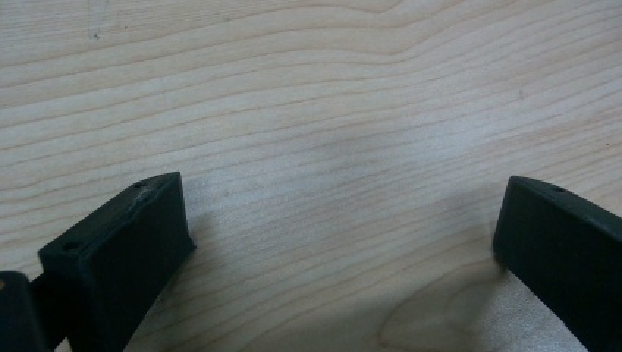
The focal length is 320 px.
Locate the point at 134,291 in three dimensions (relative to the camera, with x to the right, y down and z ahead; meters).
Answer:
(-0.036, 0.023, 0.064)

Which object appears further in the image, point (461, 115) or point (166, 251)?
point (461, 115)

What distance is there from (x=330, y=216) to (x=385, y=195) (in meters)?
0.019

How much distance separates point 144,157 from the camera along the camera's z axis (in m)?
0.108

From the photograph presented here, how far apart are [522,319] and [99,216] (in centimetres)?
10.9

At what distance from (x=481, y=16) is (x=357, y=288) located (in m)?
0.127

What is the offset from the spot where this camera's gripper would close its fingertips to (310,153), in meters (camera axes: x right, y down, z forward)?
(-0.010, -0.015, -0.004)

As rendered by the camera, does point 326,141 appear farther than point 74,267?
Yes

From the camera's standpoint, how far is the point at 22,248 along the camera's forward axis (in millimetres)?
95

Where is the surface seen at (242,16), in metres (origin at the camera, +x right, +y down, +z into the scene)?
(-0.030, -0.069, 0.137)

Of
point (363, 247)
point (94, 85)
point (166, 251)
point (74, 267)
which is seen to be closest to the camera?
point (74, 267)

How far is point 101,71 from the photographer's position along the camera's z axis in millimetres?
124

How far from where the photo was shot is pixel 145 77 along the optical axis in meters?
0.123

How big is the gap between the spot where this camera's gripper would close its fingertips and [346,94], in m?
0.039

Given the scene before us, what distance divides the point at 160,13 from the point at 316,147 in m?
0.095

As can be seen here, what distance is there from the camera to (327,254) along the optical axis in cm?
9.5

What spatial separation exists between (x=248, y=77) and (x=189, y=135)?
0.032 meters

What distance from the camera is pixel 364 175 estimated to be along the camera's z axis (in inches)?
4.16

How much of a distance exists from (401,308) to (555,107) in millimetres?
95

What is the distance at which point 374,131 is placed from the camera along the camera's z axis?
0.370ft

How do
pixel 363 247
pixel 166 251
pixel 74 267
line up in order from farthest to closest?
pixel 363 247
pixel 166 251
pixel 74 267

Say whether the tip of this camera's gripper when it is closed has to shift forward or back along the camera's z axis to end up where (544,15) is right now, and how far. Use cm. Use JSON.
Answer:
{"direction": "forward", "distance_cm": 2.4}

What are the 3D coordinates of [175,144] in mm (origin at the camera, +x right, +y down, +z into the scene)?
(-47, -11, 111)

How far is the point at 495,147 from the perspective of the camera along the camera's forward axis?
110 mm

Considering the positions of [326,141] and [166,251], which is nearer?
[166,251]

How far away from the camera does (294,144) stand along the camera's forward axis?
0.111 metres

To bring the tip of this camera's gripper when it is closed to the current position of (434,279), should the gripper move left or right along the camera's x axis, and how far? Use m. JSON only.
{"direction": "right", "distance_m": 0.026}
